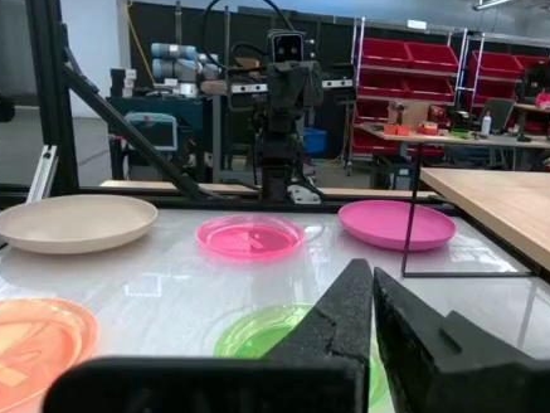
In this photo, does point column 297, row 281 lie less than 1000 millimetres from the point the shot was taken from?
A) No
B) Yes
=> B
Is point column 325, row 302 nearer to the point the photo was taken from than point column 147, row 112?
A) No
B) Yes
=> B
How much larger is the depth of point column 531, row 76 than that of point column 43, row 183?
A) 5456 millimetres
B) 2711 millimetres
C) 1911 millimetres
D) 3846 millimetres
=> B
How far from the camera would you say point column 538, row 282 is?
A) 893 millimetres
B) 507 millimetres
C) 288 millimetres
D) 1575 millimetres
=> B
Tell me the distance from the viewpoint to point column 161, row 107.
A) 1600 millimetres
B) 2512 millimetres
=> B
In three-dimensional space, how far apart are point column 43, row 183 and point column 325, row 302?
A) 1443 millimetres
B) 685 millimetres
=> B
